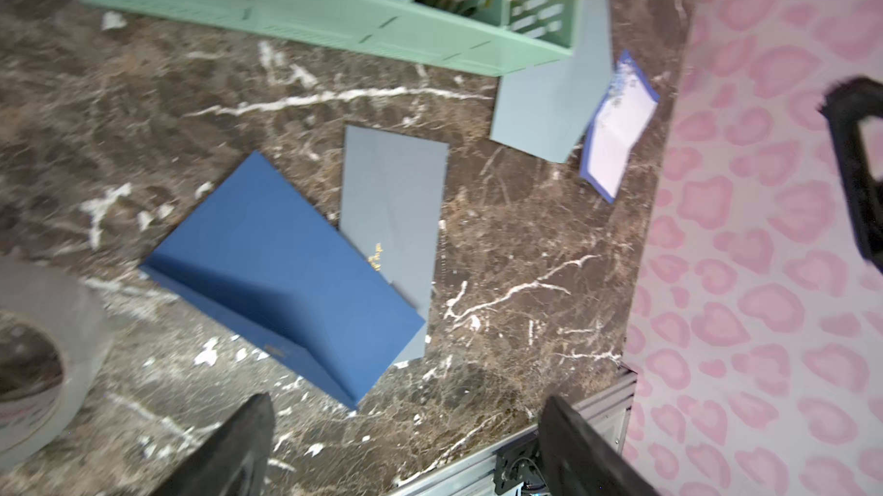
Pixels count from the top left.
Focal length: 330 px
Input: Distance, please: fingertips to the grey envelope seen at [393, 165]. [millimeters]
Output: ~234 millimetres.
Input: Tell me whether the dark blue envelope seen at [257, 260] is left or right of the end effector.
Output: Left.
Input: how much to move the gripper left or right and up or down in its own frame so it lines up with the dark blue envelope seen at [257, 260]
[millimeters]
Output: Left 117 millimetres, then down 48 millimetres.
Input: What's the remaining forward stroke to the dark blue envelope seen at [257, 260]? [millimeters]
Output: ~155 millimetres.
